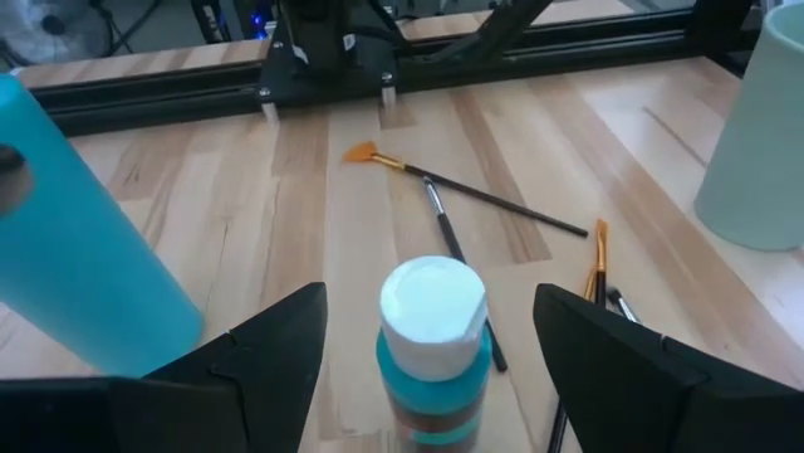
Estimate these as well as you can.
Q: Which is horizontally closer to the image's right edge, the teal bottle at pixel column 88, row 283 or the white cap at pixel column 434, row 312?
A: the white cap
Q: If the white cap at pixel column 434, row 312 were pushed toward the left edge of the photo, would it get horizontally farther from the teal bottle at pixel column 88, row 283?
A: no
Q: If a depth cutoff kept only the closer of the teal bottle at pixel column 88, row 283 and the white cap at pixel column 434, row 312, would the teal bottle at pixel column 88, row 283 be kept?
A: no
